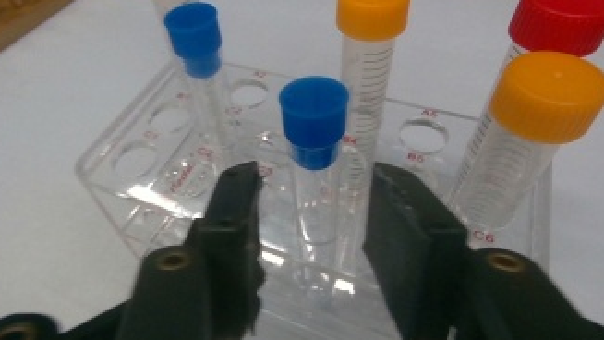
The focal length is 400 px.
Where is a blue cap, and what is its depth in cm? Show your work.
Location: (193, 19)
Opposite edges: (189, 5), (200, 78)
Size in pixels = √((200 - 189)² + (78 - 5)²) = 74 px
True size ≈ 2.2 cm
Distance from the camera = focal length · true size / size in pixels = 400 · 2.2 / 74 = 11.9 cm
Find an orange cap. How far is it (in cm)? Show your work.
Location: (551, 95)
Opposite edges: (528, 138), (569, 56)
Size in pixels = √((569 - 528)² + (138 - 56)²) = 92 px
True size ≈ 2.1 cm
Distance from the camera = focal length · true size / size in pixels = 400 · 2.1 / 92 = 9.1 cm
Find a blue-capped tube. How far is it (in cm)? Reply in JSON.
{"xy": [314, 97], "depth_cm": 9.6}
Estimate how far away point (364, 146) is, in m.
0.145
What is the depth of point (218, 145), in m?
0.153
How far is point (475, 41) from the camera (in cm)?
29.2
